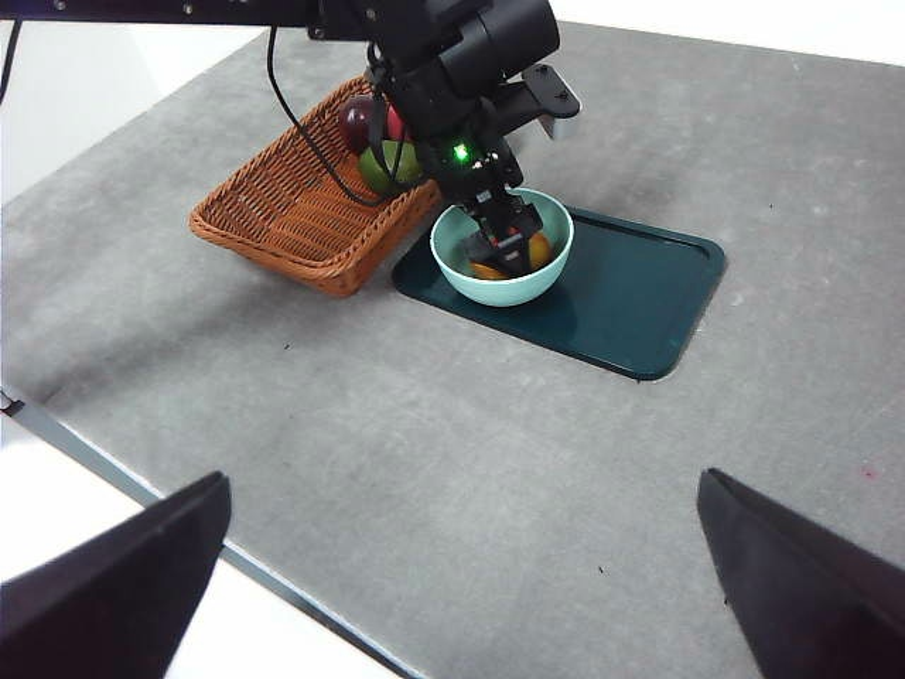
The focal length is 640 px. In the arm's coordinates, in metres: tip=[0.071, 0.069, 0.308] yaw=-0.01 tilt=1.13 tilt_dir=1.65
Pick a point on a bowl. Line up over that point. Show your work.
Bowl: pixel (512, 292)
Going straight down, the gripper lands: below the picture
Gap right in the picture ≈ -0.006 m
Gap up in the picture ≈ 0.315 m
Picture right, in the arm's axes = (cos(yaw), sin(yaw)) = (cos(-0.01), sin(-0.01)) = (1.000, -0.010)
Picture up, in the arm's axes = (-sin(yaw), cos(yaw)) = (0.010, 1.000)
Move = gap right × picture right + gap up × picture up = -0.006 × (1.000, -0.010) + 0.315 × (0.010, 1.000) = (-0.003, 0.315) m
Goal = tip + move = (0.071, 0.069) + (-0.003, 0.315) = (0.068, 0.384) m
Distance to move = √((-0.003)² + 0.315²) = 0.315 m
Lined up before moving (within 0.02 m)? 0.315 ≥ 0.02, so no
